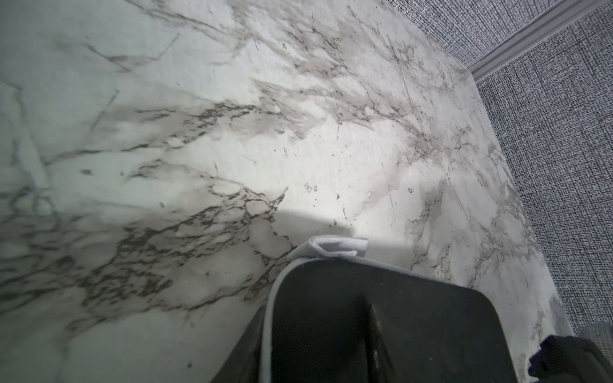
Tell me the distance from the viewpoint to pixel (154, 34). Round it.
~11 centimeters
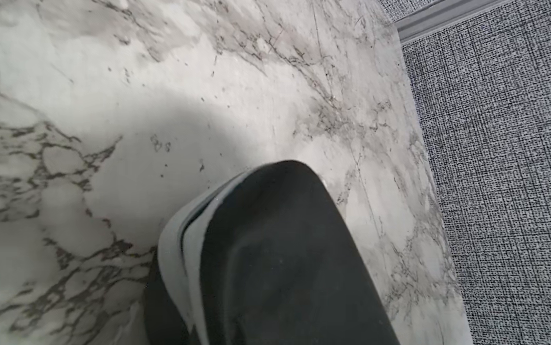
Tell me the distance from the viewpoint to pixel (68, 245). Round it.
~9 centimeters
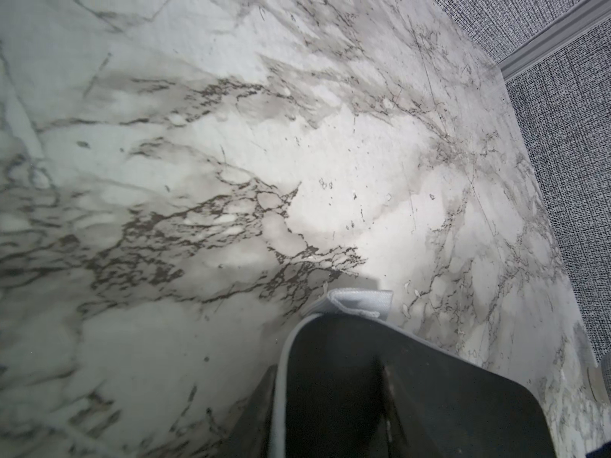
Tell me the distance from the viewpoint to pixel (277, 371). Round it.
~9 centimeters
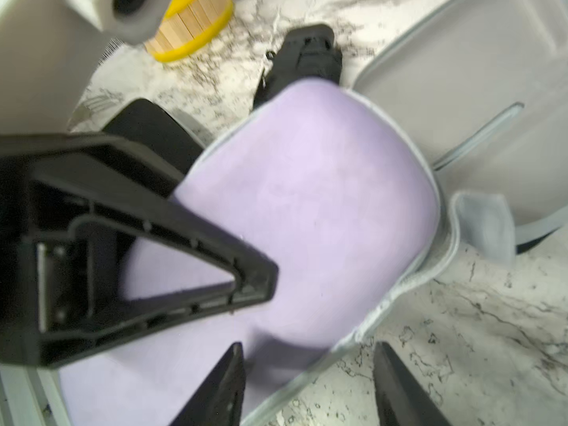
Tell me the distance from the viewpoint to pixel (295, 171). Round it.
~9 centimeters
